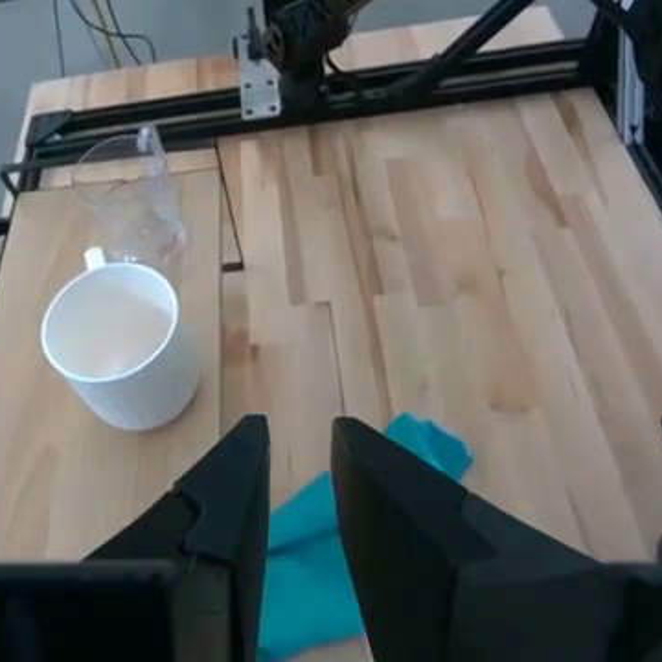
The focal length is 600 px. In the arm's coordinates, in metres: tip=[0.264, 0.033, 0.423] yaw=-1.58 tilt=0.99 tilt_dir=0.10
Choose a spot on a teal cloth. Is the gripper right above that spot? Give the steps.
Teal cloth: at (311, 618)
Going straight down, the gripper lands: below the picture
Offset right in the picture: about -0.024 m
Offset up in the picture: about 0.046 m
Picture right, in the arm's axes = (cos(yaw), sin(yaw)) = (cos(-1.58), sin(-1.58)) = (-0.009, -1.000)
Picture up, in the arm's axes = (-sin(yaw), cos(yaw)) = (1.000, -0.009)
Move = offset right * picture right + offset up * picture up = -0.024 * (-0.009, -1.000) + 0.046 * (1.000, -0.009) = (0.046, 0.024) m
Goal = tip + move = (0.264, 0.033) + (0.046, 0.024) = (0.310, 0.057) m
Length of the move = sqrt(0.046^2 + 0.024^2) = 0.052 m
Lined up (within 0.02 m)? 0.052 >= 0.02, so no
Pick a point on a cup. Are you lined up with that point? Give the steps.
Cup: at (116, 342)
Going straight down, the gripper lands: below the picture
Offset right in the picture: about -0.142 m
Offset up in the picture: about 0.201 m
Picture right, in the arm's axes = (cos(yaw), sin(yaw)) = (cos(-1.58), sin(-1.58)) = (-0.009, -1.000)
Picture up, in the arm's axes = (-sin(yaw), cos(yaw)) = (1.000, -0.009)
Move = offset right * picture right + offset up * picture up = -0.142 * (-0.009, -1.000) + 0.201 * (1.000, -0.009) = (0.202, 0.140) m
Goal = tip + move = (0.264, 0.033) + (0.202, 0.140) = (0.466, 0.173) m
Length of the move = sqrt(0.202^2 + 0.140^2) = 0.246 m
Lined up (within 0.02 m)? 0.246 >= 0.02, so no
